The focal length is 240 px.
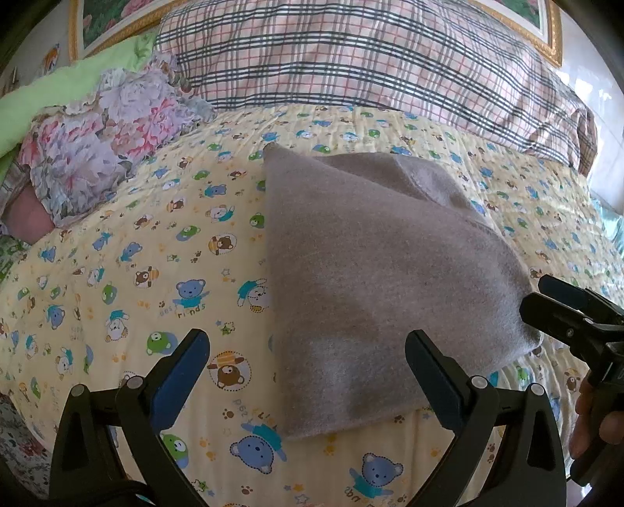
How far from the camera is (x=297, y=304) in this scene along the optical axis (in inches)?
5.56

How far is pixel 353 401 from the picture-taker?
11.6cm

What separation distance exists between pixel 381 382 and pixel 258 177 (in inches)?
11.99

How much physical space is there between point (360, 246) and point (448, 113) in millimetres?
552

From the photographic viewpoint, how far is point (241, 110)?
0.49 metres

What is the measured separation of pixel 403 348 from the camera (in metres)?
0.13

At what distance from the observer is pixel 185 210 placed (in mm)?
284

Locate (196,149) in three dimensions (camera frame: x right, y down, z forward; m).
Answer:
(-0.210, -0.210, 0.386)

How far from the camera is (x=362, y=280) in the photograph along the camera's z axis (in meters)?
0.14

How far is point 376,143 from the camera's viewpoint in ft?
1.25

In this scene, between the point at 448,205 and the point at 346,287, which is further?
the point at 448,205

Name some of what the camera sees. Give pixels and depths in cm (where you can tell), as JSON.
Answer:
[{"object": "grey-brown knit garment", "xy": [374, 273], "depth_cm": 14.8}, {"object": "floral garment", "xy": [105, 129]}, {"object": "bear-print bedspread", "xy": [136, 273], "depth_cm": 21.2}, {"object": "plaid pillow", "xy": [351, 58], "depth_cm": 38.5}]

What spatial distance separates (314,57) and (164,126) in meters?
0.36

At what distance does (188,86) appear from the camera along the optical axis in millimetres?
445

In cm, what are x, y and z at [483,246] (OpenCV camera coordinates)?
(14.8, -1.2, 16.4)

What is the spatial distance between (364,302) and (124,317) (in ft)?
0.69

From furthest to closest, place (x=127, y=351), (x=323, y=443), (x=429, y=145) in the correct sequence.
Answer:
(x=429, y=145), (x=127, y=351), (x=323, y=443)

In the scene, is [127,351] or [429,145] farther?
[429,145]
